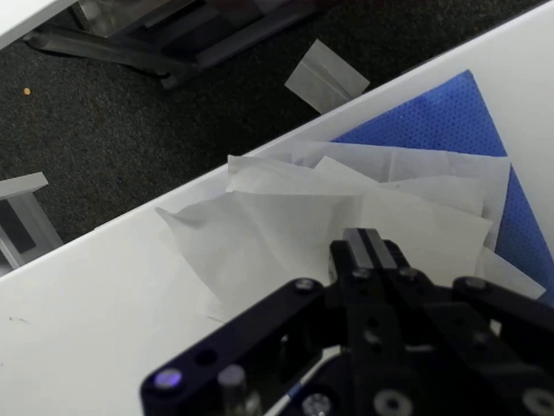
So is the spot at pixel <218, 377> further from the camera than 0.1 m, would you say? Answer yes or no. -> no
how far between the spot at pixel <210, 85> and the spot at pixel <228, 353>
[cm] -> 118.0
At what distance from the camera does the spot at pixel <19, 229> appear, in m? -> 0.538
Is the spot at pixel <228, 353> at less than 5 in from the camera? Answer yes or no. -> yes
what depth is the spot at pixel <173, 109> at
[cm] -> 121.9
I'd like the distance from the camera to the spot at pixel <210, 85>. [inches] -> 46.7
